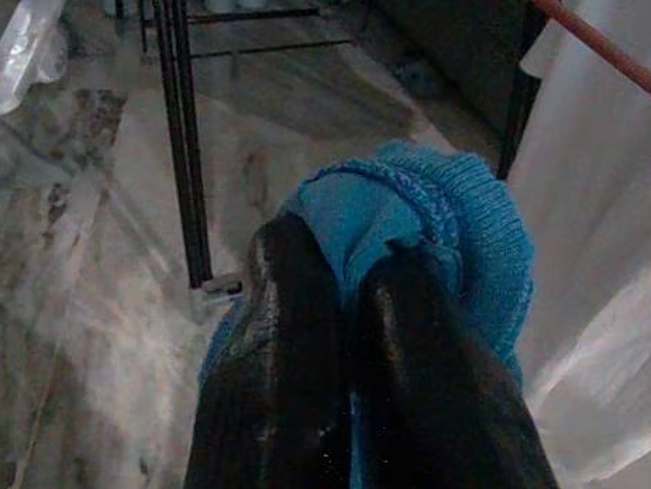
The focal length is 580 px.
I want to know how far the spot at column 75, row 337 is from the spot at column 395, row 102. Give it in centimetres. 82.5
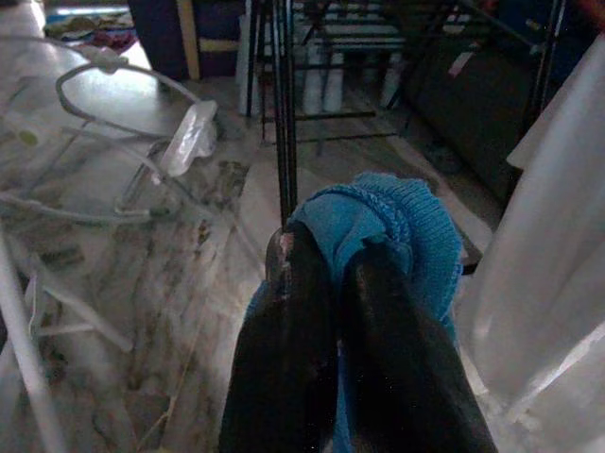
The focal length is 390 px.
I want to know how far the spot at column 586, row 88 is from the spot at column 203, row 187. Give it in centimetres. 93.1
